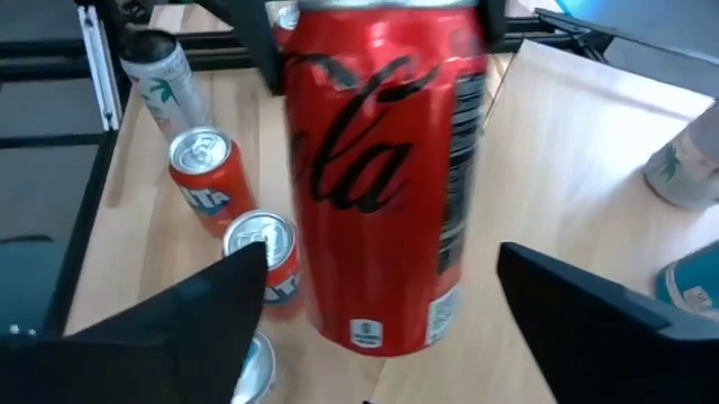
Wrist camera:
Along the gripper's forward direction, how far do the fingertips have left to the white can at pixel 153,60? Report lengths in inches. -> 10.7 inches.
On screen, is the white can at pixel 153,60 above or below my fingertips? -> Above.
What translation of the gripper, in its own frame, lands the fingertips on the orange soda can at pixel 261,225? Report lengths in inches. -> 3.4 inches to the left, 2.5 inches down and 6.5 inches forward.
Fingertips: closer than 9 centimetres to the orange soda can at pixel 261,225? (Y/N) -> N.
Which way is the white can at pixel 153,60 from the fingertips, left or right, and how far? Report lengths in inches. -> 8.1 inches to the left.
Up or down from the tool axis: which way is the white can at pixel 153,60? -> Up.
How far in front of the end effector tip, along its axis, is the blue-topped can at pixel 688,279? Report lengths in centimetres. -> 9.5 centimetres.
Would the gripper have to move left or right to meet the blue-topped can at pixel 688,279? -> Right.
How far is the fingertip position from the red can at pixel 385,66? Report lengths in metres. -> 0.055 metres.
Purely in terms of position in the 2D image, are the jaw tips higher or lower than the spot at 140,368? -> Higher.
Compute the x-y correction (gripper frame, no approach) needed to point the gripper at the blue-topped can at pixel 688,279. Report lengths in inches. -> 7.6 inches to the right and 2.7 inches down.
